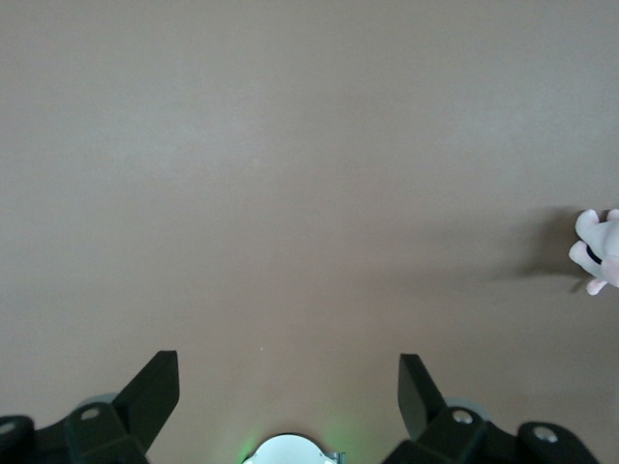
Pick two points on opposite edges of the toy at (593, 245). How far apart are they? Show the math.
True size ≈ 13.9 cm
Opposite edges: (593, 211), (593, 294)
Size in the image = 294 − 211 = 83 px
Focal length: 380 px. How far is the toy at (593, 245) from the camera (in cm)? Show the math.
Distance = focal length × true size ÷ size in the image = 380 × 13.9 ÷ 83 = 63.6 cm
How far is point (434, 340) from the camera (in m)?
0.662
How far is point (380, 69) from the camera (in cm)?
59.0
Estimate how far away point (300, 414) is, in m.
0.695
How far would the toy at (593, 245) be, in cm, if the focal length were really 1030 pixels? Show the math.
Distance = focal length × true size ÷ size in the image = 1030 × 13.9 ÷ 83 = 172.5 cm
